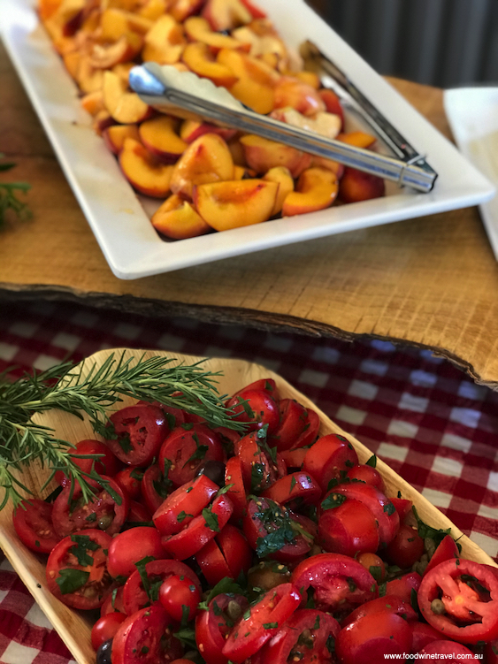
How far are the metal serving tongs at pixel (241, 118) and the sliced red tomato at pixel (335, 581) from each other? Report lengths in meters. about 0.352 m
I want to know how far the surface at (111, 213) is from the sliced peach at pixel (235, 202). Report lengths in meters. about 0.090 m
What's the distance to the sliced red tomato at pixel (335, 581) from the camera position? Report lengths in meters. about 0.524 m
